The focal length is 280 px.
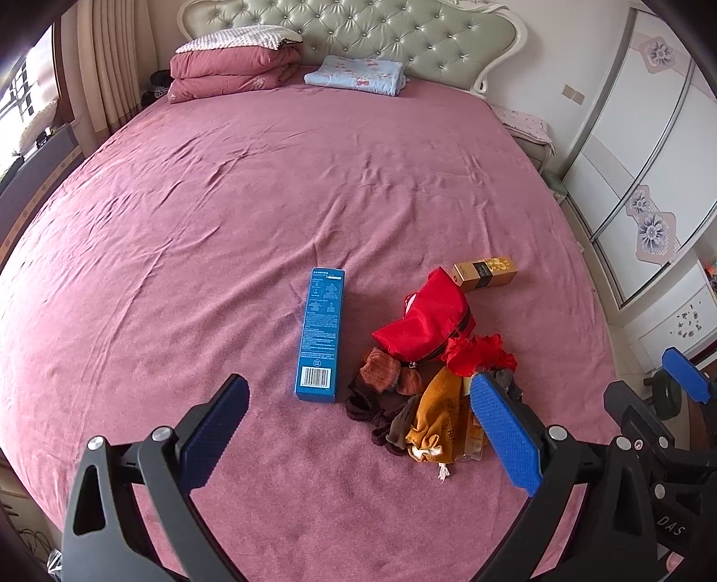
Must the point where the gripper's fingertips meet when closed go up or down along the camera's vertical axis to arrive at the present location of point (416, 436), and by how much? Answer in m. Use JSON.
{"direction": "down", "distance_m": 0.114}

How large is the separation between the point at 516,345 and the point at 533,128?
5.591ft

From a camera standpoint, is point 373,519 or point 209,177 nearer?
point 373,519

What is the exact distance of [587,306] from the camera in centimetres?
47.2

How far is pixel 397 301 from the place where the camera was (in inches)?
16.47

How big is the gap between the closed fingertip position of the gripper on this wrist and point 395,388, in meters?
0.209

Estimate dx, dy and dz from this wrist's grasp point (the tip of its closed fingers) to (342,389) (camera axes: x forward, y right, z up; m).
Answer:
(0.207, -0.022, -0.079)

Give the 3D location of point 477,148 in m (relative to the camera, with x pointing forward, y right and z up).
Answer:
(0.778, 0.401, 0.515)

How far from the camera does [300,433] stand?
0.985 feet

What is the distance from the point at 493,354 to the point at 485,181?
1.744ft

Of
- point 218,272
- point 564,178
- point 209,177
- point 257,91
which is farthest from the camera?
point 564,178

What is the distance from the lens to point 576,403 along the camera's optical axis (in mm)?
349

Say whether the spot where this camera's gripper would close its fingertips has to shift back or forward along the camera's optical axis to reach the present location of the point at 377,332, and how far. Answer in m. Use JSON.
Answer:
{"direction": "forward", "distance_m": 0.217}

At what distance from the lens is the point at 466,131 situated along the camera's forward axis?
2.811 feet

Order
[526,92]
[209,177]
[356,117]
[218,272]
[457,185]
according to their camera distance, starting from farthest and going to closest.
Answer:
[526,92]
[356,117]
[457,185]
[209,177]
[218,272]

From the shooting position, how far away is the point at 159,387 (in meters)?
0.295

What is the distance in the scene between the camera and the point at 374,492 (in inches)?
10.63

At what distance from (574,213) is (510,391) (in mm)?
1957

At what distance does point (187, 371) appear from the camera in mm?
315

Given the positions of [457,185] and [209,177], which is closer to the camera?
[209,177]

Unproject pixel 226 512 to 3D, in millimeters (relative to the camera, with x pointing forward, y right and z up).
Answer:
(229, -162, -259)

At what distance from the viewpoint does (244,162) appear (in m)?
0.584

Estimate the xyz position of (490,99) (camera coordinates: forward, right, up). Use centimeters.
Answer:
(132.1, 86.5, 133.1)

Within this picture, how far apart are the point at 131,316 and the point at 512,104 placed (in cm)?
219.5

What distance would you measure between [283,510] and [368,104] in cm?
121.0

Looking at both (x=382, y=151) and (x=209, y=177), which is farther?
(x=382, y=151)

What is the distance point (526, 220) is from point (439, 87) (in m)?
1.165
